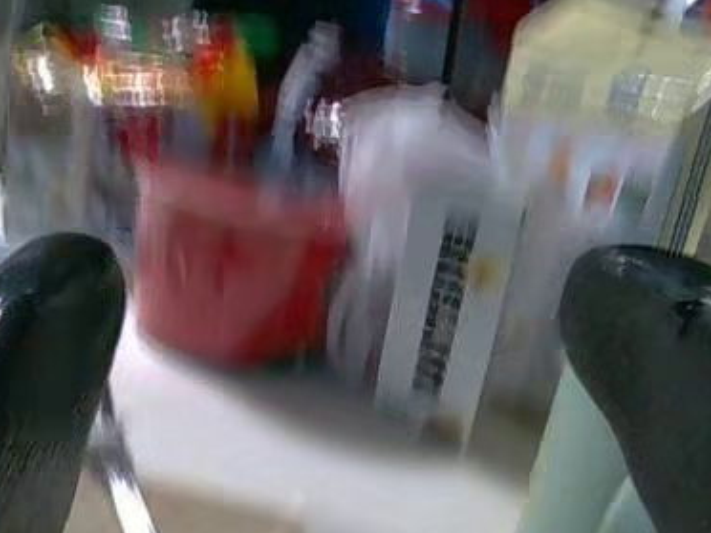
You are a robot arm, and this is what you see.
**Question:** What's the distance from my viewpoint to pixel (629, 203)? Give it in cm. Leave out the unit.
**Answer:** 35.7

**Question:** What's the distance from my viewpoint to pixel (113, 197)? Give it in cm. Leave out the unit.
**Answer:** 45.2

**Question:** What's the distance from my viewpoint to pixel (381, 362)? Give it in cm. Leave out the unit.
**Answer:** 35.5

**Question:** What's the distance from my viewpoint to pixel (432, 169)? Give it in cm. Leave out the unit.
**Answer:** 33.1

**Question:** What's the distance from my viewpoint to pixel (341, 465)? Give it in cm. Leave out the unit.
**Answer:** 30.8

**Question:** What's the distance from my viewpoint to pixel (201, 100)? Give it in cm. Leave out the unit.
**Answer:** 44.3

